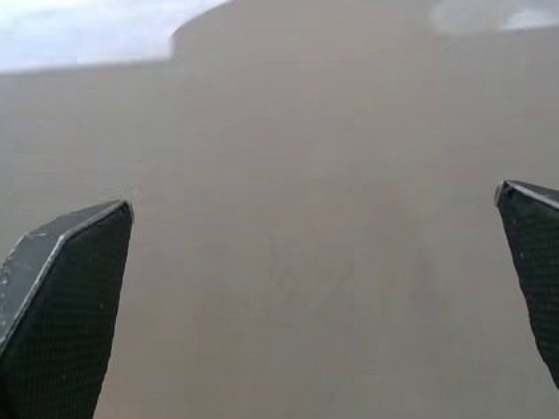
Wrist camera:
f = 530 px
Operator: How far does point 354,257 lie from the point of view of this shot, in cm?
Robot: 15.8 centimetres
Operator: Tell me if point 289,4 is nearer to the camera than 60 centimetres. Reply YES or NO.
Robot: YES
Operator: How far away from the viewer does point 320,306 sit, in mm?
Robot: 145 millimetres
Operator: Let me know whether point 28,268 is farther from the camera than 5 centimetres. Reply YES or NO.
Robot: YES
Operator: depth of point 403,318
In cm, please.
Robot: 13.9 centimetres
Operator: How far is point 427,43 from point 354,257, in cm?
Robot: 11.6 centimetres
